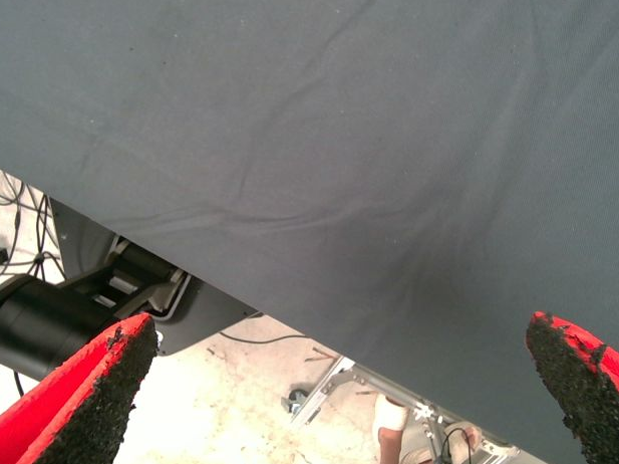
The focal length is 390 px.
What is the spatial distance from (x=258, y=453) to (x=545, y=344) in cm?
164.9

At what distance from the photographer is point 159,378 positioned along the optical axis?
140.3cm

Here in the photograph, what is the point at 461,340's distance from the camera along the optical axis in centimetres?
34.4

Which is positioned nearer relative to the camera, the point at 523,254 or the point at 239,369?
the point at 523,254

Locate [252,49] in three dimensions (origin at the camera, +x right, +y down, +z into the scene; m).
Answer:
(-0.041, -0.130, 0.271)

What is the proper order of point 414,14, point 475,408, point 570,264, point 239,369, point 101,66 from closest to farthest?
point 414,14
point 101,66
point 570,264
point 475,408
point 239,369

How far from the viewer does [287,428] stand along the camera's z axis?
4.811 ft

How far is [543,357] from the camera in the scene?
0.298ft

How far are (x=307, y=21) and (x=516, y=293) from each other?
27.2 centimetres

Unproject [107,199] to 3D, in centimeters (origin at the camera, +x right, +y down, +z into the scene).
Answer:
(-16.9, -2.7, 32.0)

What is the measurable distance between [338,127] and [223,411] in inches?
55.85

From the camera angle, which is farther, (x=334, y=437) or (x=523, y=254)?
(x=334, y=437)

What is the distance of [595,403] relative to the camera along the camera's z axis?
74mm

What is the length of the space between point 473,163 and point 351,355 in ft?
0.65

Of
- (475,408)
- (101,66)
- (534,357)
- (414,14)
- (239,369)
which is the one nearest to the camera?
(534,357)

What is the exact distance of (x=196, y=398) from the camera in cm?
142.7

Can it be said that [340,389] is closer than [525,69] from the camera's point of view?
No

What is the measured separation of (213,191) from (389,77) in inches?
6.34

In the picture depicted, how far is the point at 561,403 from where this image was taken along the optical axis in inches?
3.37

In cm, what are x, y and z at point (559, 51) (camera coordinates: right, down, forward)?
(17.2, -12.4, 25.9)

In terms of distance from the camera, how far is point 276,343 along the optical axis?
137.1cm

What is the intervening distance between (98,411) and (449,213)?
28.1 cm

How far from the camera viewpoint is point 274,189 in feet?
1.01
